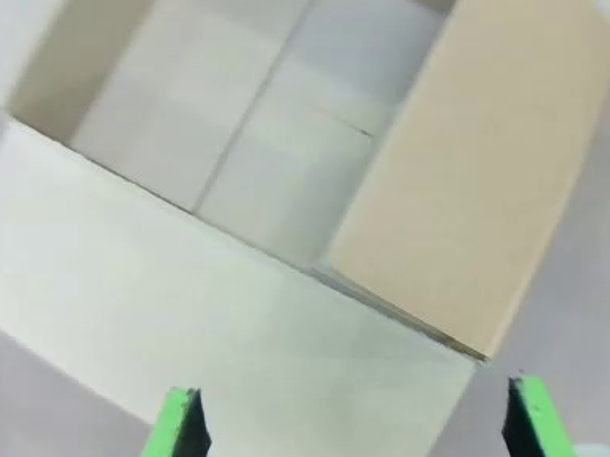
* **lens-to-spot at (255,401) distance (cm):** 33.2
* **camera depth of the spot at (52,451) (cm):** 44.9
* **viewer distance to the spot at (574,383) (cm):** 38.4
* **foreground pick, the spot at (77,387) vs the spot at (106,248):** spot at (106,248)
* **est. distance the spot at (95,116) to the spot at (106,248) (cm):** 17.2
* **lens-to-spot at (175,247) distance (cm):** 35.3
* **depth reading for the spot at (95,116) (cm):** 48.1
